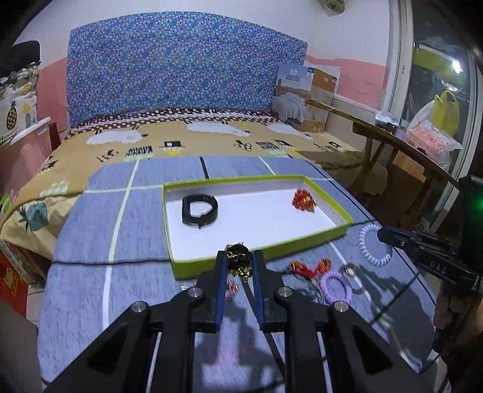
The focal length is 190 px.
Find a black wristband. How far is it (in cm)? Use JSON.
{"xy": [208, 217], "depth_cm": 25.3}
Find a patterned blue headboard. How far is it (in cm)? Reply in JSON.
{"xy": [141, 62], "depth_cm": 83.7}
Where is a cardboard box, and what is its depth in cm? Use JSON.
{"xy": [299, 83], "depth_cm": 108.8}
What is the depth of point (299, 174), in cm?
44.1
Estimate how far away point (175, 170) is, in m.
0.37
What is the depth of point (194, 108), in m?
1.24
